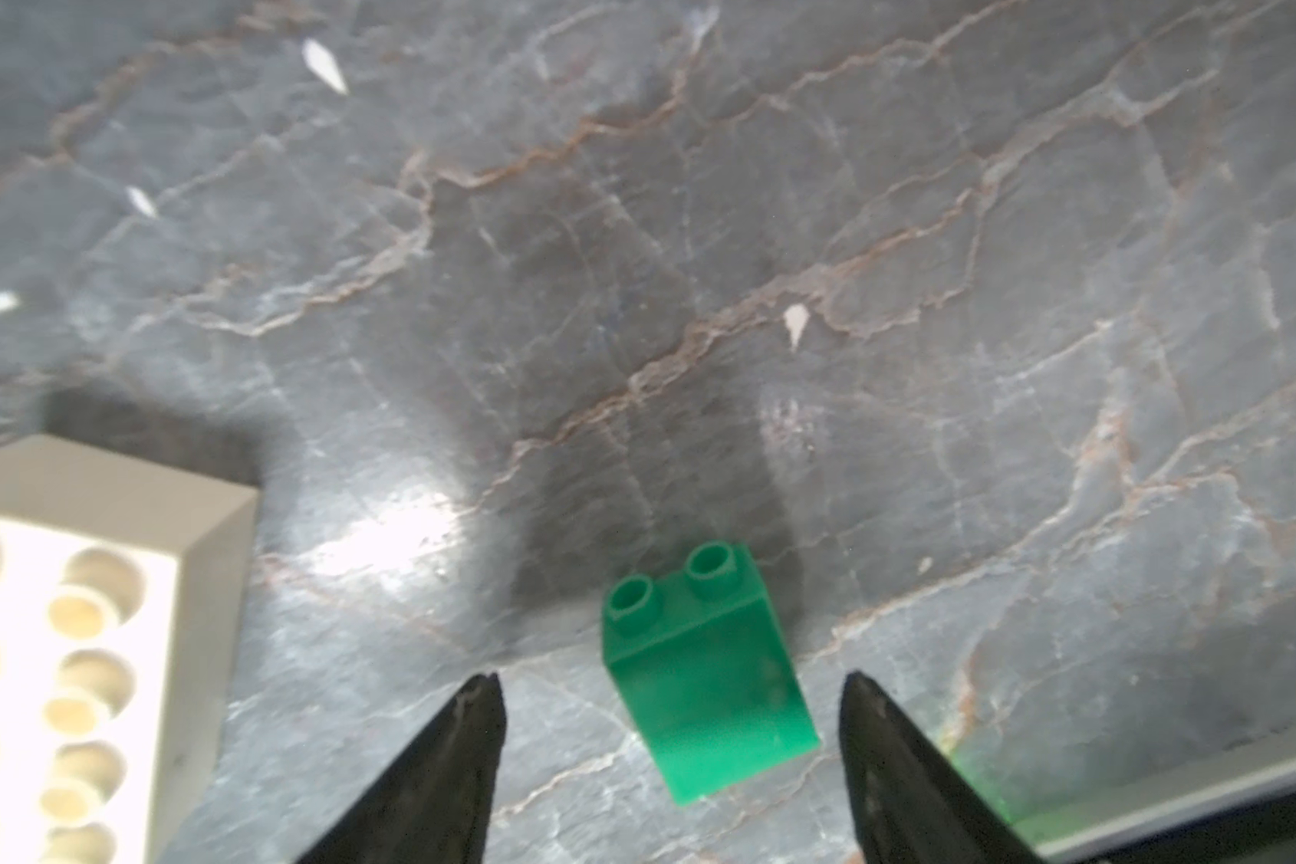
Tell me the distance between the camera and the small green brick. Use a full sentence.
The small green brick lies at roughly 3.7 inches from the camera.

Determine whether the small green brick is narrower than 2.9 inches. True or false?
True

